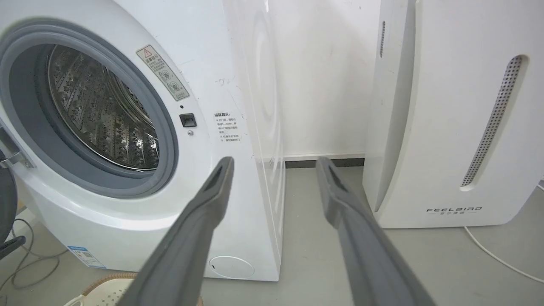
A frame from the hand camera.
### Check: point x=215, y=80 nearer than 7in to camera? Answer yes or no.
no

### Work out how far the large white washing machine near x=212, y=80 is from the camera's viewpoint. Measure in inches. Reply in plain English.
From where the picture was taken, the large white washing machine near x=212, y=80 is about 10.6in away.

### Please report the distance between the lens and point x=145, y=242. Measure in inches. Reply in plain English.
The camera is separated from point x=145, y=242 by 19.7in.

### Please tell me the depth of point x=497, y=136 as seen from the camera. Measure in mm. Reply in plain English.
The range from the camera to point x=497, y=136 is 420mm.

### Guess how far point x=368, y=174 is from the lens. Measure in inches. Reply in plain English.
The distance between the lens and point x=368, y=174 is 27.2in.

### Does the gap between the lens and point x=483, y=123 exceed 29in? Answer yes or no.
no

